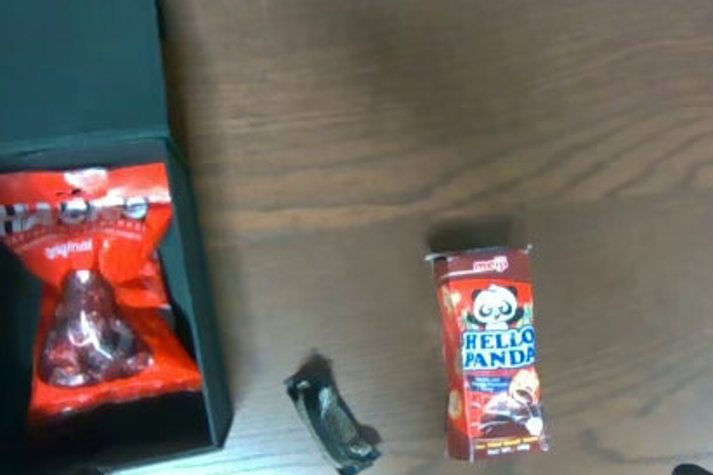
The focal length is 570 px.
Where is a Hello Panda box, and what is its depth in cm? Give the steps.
Position in the image: (483, 276)
Edge pixels: (479, 251), (499, 454)
Apparent span = sqrt((499 - 479)^2 + (454 - 251)^2) = 204 px
Actual span: about 13.9 cm
Distance from the camera = focal length * actual span / apparent span = 570 * 13.9 / 204 = 38.8 cm
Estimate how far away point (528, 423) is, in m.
0.39
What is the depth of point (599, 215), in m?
0.45
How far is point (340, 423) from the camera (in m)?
0.40
